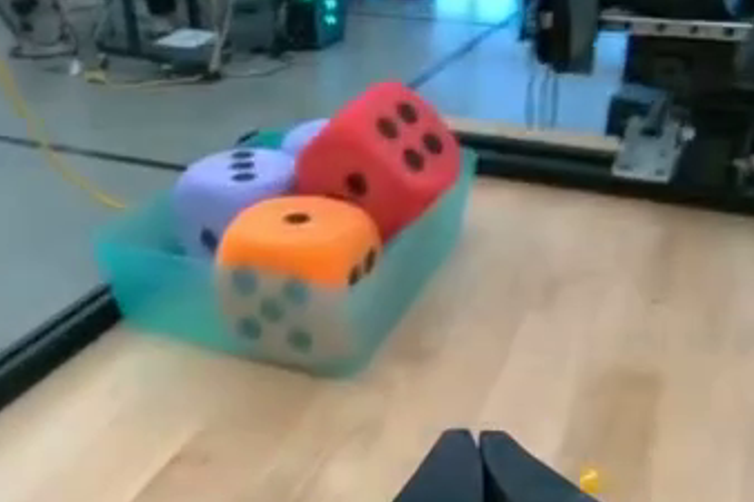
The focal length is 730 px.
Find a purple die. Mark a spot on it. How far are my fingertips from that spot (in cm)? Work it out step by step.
Where the fingertips would meet: pixel (474, 456), depth ≈ 11.0 cm
Purple die: pixel (239, 177), depth ≈ 47.9 cm
Ahead = object depth − fingertip depth = 47.9 − 11.0 = 36.9 cm
Right of the fingertips ≈ -12.1 cm
Down from the fingertips ≈ -12.1 cm
Distance = √(ahead² + right² + down²) = √(36.9² + (-12.1)² + (-12.1)²) = 40.7 cm
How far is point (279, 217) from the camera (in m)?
0.423
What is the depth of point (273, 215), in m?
0.426
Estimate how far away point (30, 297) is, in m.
2.012
